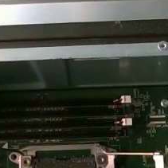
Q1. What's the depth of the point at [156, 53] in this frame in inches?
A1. 6.3 inches

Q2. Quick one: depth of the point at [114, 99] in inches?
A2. 11.9 inches

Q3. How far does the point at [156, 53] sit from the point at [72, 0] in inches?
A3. 7.9 inches

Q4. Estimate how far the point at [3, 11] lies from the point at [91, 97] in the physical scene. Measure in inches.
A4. 5.3 inches

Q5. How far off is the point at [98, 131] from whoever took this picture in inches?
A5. 11.7 inches

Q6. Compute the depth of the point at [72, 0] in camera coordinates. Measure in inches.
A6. 13.4 inches

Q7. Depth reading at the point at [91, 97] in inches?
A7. 12.0 inches

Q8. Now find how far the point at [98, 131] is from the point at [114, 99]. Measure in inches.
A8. 1.3 inches

